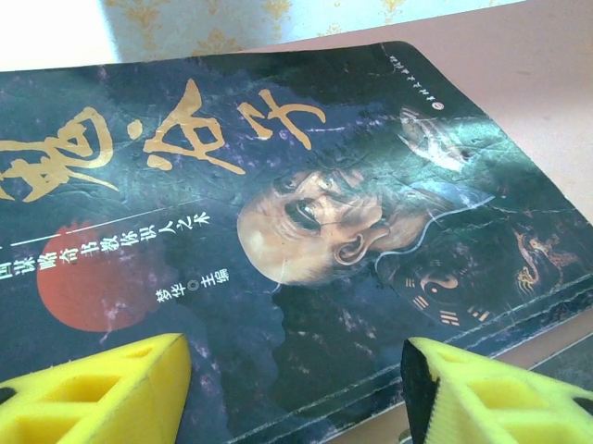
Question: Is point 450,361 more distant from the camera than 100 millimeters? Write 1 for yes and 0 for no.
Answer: 0

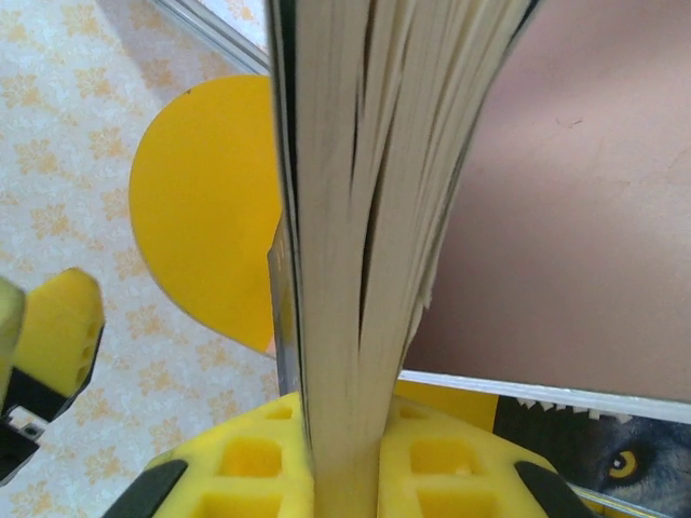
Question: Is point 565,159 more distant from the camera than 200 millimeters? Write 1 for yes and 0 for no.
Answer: 0

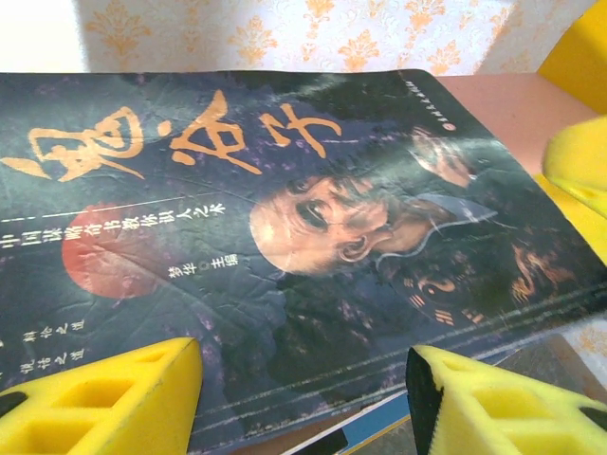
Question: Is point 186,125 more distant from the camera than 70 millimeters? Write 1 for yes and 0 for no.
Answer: 1

